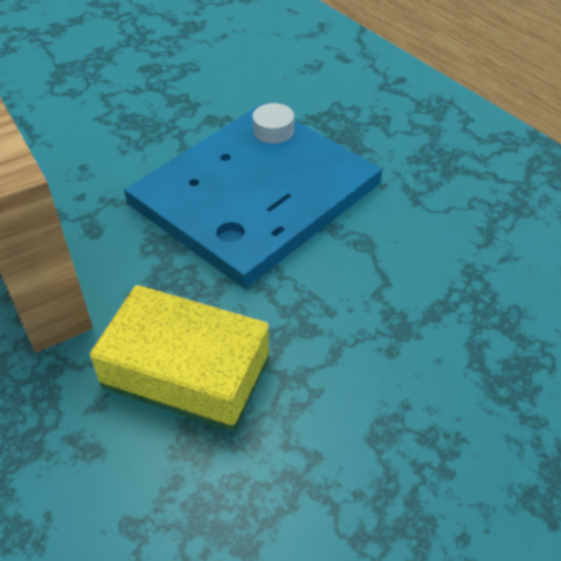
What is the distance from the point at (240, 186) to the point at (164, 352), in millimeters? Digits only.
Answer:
182
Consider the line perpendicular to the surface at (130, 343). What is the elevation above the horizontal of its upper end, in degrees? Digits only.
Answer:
90
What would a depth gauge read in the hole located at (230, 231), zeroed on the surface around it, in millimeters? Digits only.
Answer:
9
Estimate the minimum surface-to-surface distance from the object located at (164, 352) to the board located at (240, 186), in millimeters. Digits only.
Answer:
49
